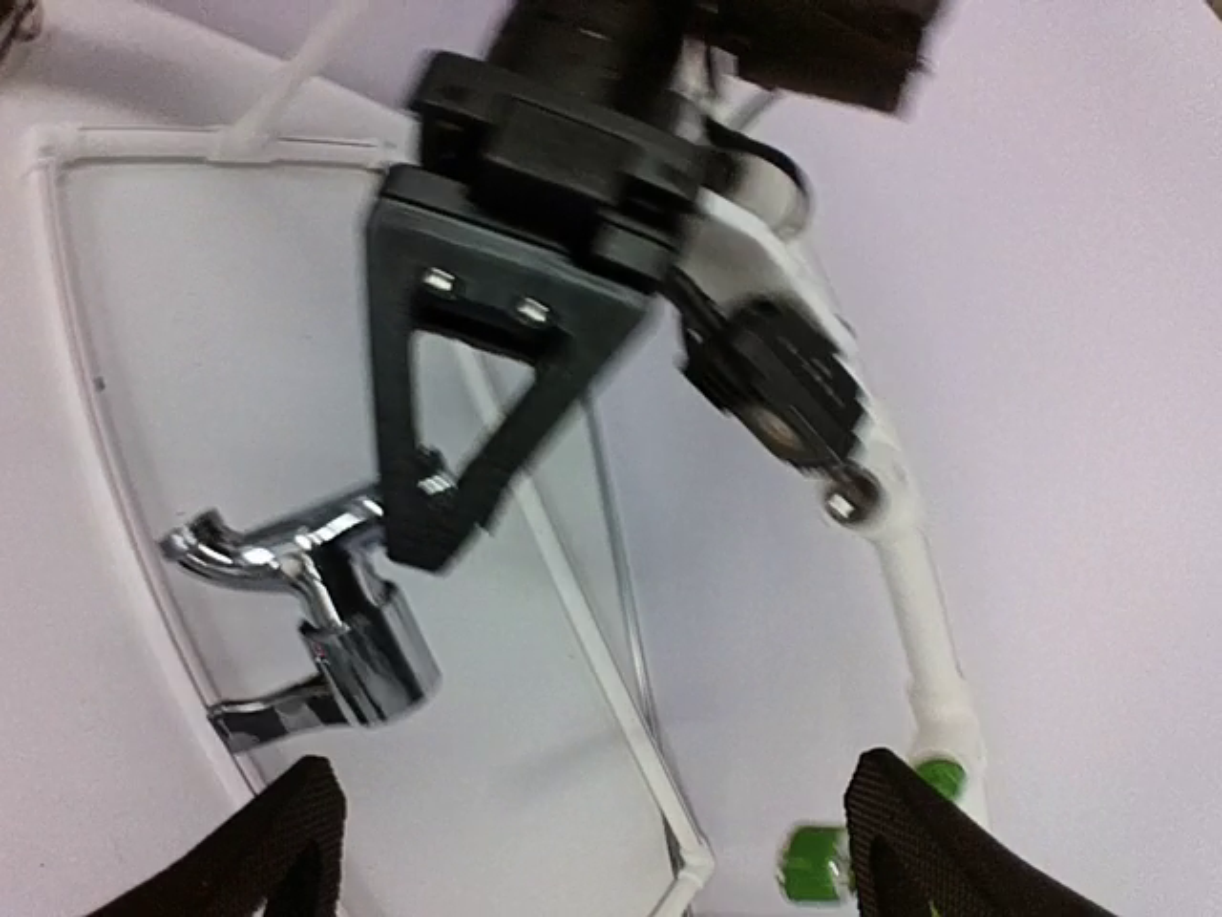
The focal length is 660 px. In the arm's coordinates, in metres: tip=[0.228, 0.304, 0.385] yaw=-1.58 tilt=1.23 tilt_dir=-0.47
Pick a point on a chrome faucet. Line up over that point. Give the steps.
Chrome faucet: at (363, 639)
Where the gripper would land: (111, 752)
Error right in the image ~ -0.002 m
Error up in the image ~ 0.036 m
Image right, in the arm's axes = (cos(yaw), sin(yaw)) = (cos(-1.58), sin(-1.58)) = (-0.009, -1.000)
Image up, in the arm's axes = (-sin(yaw), cos(yaw)) = (1.000, -0.009)
Move = error right * image right + error up * image up = -0.002 * (-0.009, -1.000) + 0.036 * (1.000, -0.009) = (0.036, 0.002) m
Goal = tip + move = (0.228, 0.304) + (0.036, 0.002) = (0.264, 0.306) m
Length of the move = sqrt(0.036**2 + 0.002**2) = 0.036 m
Lined up to begin with (within 0.02 m)? 0.036 >= 0.02, so no
